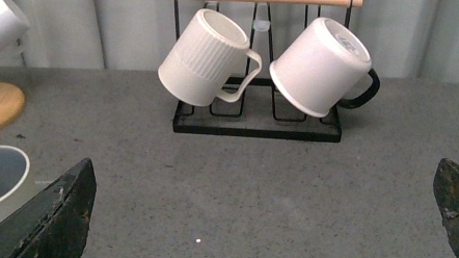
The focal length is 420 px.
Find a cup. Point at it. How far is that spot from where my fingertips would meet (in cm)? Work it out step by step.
Where the fingertips would meet: pixel (255, 169), depth ≈ 10.0 cm
Cup: pixel (212, 46), depth ≈ 47.7 cm
Ahead = object depth − fingertip depth = 47.7 − 10.0 = 37.7 cm
Right of the fingertips ≈ -2.0 cm
Down from the fingertips ≈ -5.7 cm
Total distance = √(ahead² + right² + down²) = √(37.7² + (-2.0)² + (-5.7)²) = 38.2 cm
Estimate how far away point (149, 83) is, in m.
0.670
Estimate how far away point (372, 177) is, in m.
0.487
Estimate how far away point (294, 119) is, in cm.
57.5
